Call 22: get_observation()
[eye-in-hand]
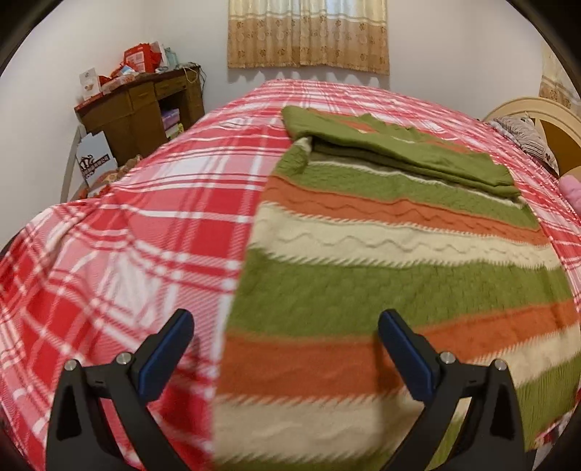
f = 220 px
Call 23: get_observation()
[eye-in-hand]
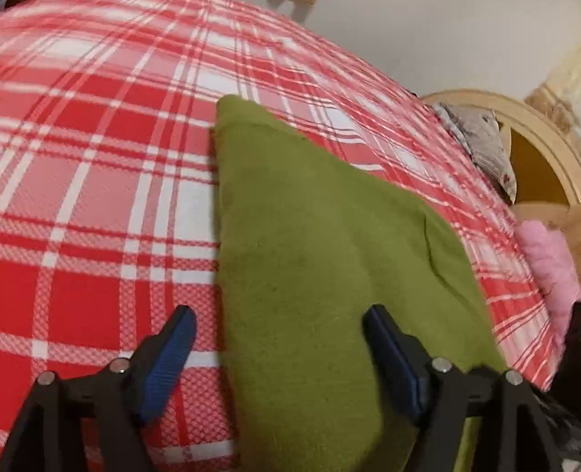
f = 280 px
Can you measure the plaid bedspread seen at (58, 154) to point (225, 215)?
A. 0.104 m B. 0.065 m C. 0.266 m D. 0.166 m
A. 0.104 m
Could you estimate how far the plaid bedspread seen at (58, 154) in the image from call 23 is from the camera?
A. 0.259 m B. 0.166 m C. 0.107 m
C. 0.107 m
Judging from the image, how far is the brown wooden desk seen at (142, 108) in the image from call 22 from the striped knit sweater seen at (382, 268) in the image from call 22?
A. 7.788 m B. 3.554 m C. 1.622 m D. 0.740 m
C. 1.622 m
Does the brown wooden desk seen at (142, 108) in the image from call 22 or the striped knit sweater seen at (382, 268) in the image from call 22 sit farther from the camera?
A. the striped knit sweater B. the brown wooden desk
B. the brown wooden desk
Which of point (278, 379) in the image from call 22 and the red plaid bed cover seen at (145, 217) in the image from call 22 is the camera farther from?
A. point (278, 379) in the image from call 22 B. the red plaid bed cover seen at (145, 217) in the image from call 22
B. the red plaid bed cover seen at (145, 217) in the image from call 22
